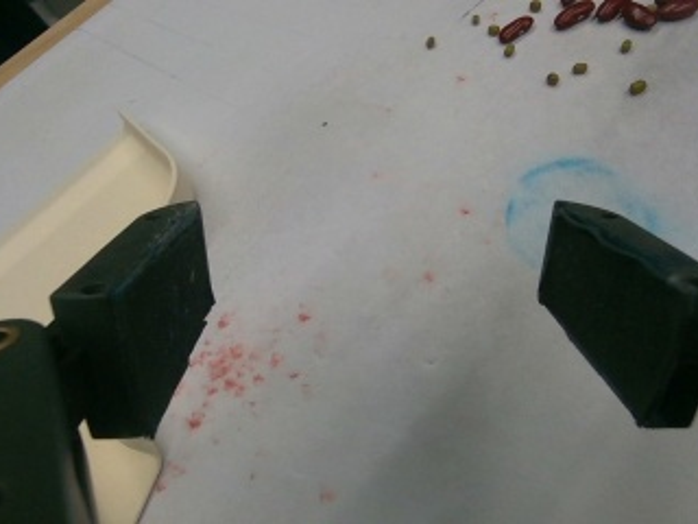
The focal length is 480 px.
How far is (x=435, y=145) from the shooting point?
0.19 metres

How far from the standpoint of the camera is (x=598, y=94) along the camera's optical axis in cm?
18.0

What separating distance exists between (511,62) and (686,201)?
0.09 metres

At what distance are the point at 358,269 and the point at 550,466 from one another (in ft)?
0.28

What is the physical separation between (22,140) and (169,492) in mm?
256

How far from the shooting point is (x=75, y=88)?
31.2 cm

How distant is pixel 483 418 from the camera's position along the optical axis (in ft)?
0.44

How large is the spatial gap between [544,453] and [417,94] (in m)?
0.15

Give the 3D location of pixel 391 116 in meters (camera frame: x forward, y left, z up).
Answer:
(0.208, -0.019, 0.064)

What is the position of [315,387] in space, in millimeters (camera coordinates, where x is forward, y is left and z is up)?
(153, 11, -40)

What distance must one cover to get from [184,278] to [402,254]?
90mm

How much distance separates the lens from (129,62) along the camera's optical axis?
30.9 cm

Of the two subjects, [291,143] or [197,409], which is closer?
[197,409]

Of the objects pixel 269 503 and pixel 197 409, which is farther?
pixel 197 409

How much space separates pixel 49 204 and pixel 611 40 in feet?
0.91

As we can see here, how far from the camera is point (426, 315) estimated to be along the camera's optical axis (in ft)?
0.51

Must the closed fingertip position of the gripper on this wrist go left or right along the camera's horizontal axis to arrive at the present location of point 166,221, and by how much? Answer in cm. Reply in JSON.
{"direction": "left", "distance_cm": 4.3}

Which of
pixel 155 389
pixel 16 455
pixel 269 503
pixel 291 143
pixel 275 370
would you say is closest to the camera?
pixel 16 455

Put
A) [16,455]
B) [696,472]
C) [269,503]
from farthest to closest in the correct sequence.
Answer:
[269,503]
[696,472]
[16,455]

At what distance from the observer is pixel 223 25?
11.69 inches

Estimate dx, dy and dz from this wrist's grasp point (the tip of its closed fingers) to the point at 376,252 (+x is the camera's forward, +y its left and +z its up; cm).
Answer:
(6.6, -0.5, -0.1)

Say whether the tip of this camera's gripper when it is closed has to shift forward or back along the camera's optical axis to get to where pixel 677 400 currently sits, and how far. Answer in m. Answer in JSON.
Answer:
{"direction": "back", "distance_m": 0.031}

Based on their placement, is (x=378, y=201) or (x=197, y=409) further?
(x=378, y=201)

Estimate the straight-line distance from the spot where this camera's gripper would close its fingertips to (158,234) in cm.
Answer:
4.5

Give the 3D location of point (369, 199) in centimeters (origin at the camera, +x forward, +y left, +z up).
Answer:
(18.7, -0.8, 2.4)

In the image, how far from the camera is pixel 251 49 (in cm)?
27.3

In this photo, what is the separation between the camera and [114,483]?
0.499 ft
